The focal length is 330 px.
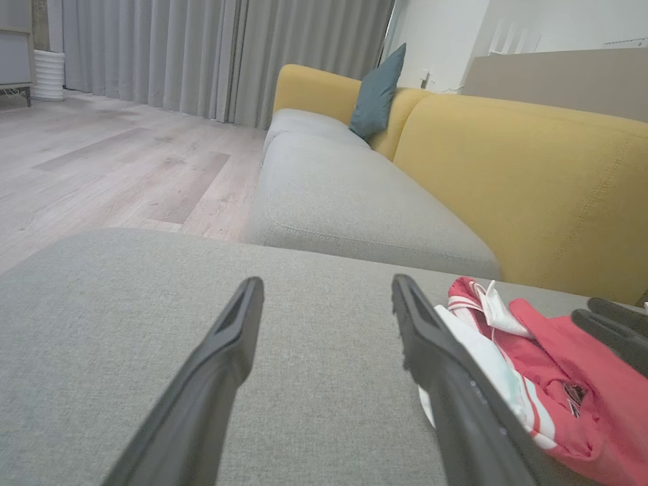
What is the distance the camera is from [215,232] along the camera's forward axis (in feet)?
4.06

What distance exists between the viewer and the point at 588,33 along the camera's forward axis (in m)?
1.25

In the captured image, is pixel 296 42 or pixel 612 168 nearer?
pixel 612 168

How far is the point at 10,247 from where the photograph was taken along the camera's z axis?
2.957 feet

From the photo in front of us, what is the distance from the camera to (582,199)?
63.0cm

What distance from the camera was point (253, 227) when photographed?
68.6 centimetres

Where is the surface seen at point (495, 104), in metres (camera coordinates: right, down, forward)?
(0.537, -0.434, 1.034)

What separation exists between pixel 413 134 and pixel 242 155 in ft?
4.35

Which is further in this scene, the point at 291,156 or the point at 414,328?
the point at 291,156

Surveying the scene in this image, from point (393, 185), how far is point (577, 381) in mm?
783

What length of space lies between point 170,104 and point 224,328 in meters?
3.91

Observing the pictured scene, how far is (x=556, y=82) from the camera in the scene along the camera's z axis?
1133 millimetres

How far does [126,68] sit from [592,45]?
366.8 centimetres

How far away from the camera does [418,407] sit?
0.823ft

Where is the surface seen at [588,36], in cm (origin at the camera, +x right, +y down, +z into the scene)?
(102.8, -80.6, 125.5)

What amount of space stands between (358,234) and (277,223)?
0.527ft

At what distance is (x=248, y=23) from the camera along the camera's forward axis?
10.432 ft

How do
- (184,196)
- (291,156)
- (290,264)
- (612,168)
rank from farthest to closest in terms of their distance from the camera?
1. (184,196)
2. (291,156)
3. (612,168)
4. (290,264)

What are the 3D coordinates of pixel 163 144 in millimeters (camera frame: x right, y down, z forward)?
(-1055, -649, 2180)

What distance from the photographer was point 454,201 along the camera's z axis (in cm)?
104.2

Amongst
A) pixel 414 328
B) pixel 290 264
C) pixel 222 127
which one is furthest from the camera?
pixel 222 127

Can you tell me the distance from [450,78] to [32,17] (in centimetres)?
313.7

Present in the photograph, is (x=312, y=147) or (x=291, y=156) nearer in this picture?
(x=291, y=156)
